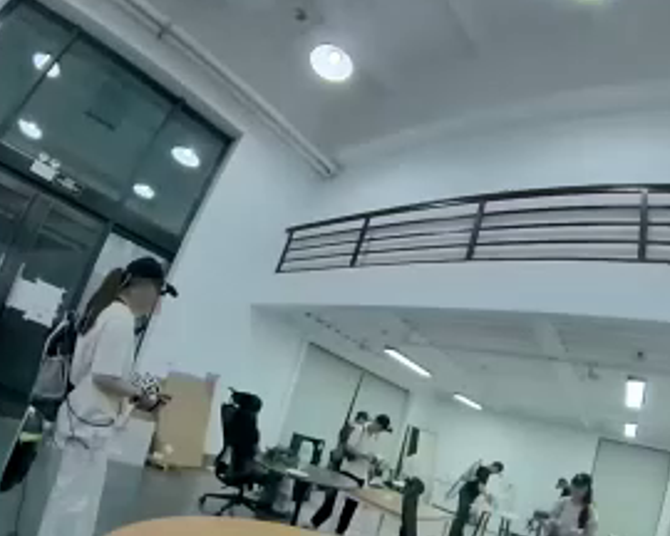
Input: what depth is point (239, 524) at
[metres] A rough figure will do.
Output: 0.95 m
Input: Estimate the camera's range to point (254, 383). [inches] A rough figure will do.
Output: 198 in
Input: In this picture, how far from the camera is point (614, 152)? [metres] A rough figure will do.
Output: 3.06 m
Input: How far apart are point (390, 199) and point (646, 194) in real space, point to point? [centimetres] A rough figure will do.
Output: 282 cm
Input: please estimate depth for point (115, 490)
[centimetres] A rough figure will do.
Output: 252 cm
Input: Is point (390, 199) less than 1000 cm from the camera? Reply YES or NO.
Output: YES
